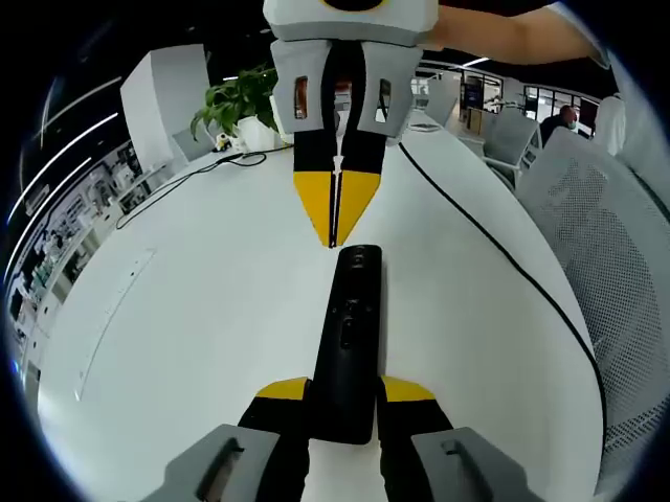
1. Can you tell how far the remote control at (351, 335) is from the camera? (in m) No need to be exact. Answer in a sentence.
Relative to the camera, the remote control at (351, 335) sits at a depth of 0.14 m.
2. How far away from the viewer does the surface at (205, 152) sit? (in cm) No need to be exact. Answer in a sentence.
The camera sees the surface at (205, 152) at a depth of 156 cm.
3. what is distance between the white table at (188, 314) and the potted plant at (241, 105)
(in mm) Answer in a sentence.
Measured point to point, the white table at (188, 314) and the potted plant at (241, 105) are 521 mm apart.
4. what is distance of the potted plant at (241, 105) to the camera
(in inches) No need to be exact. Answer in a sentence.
The potted plant at (241, 105) lies at roughly 16 in from the camera.
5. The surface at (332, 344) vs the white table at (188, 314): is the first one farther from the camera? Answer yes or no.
No
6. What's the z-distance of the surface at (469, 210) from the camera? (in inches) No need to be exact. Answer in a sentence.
The range from the camera to the surface at (469, 210) is 10 in.
